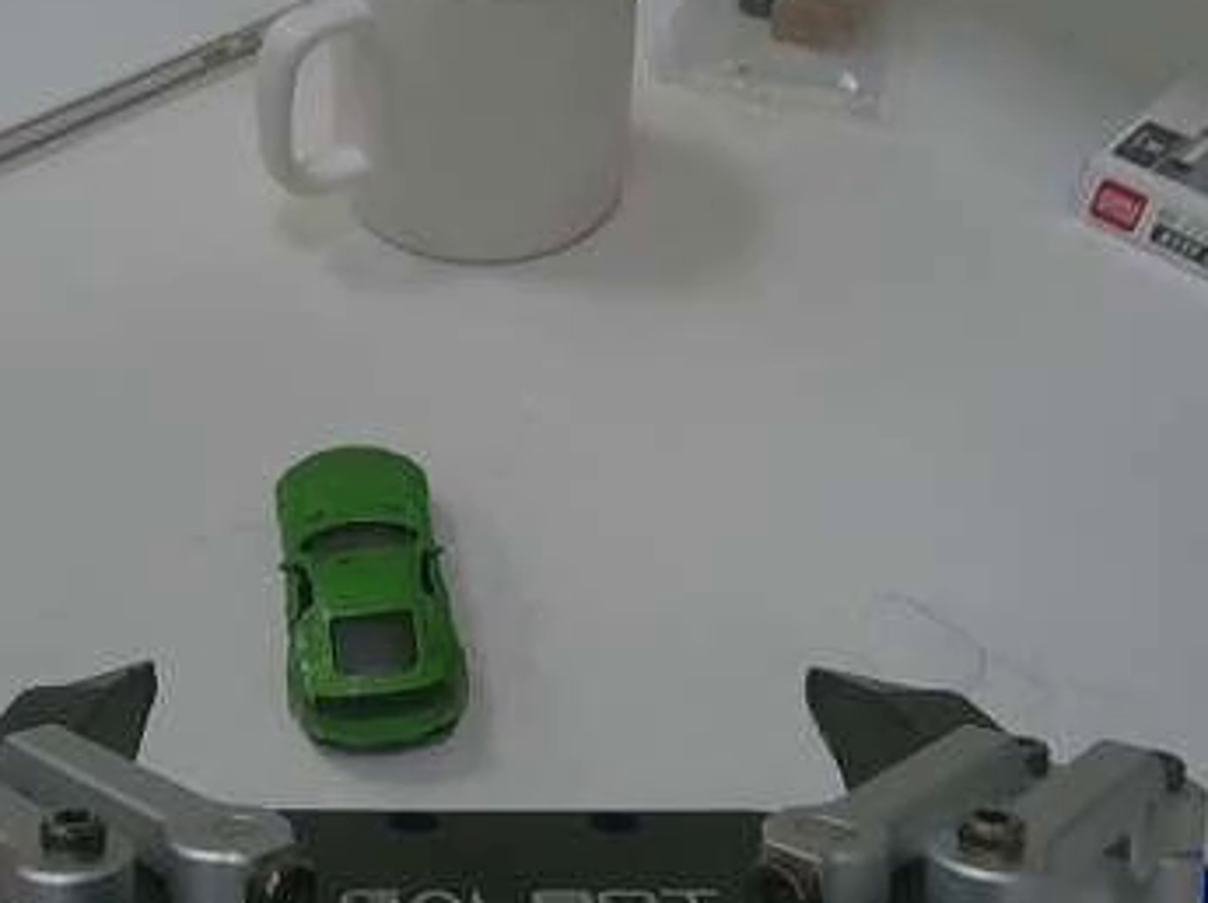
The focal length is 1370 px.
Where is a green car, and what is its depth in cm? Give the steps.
Pixel: (379, 680)
Opposite edges: (290, 603), (447, 593)
Size in the image = sqrt((447 - 290)^2 + (603 - 593)^2) = 157 px
Physical size ≈ 3.5 cm
Distance = focal length * physical size / size in the image = 1370 * 3.5 / 157 = 30.5 cm
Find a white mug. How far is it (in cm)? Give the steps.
Pixel: (488, 15)
Opposite edges: (267, 35), (631, 63)
Size in the image = sqrt((631 - 267)^2 + (63 - 35)^2) = 365 px
Physical size ≈ 10.3 cm
Distance = focal length * physical size / size in the image = 1370 * 10.3 / 365 = 38.7 cm
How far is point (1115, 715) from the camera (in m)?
0.30
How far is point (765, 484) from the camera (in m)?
0.35
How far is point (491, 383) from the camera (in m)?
0.38
